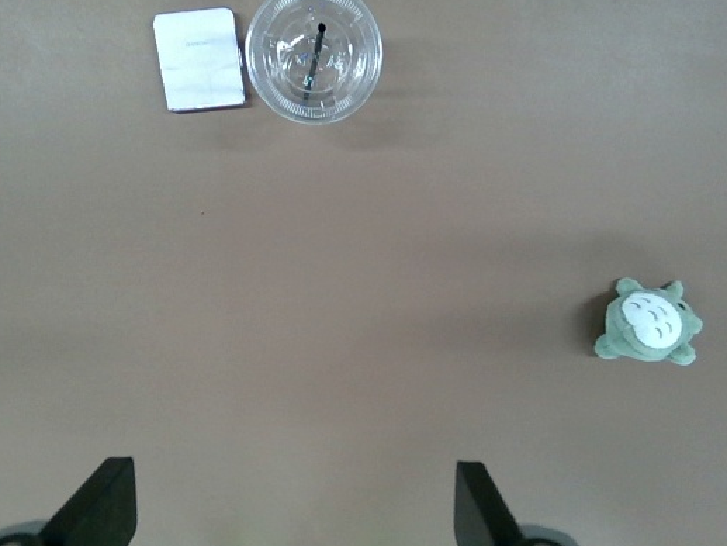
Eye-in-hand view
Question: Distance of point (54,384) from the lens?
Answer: approximately 0.589 metres

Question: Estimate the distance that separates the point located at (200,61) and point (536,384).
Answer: approximately 0.504 metres

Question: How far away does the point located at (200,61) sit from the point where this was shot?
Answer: approximately 0.502 metres

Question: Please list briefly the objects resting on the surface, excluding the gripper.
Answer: White rounded-square object, clear round container, green plush toy.

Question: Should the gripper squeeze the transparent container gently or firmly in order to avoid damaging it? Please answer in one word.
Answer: Gently

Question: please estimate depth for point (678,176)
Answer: approximately 0.591 metres

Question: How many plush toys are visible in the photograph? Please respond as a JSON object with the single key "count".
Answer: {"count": 1}

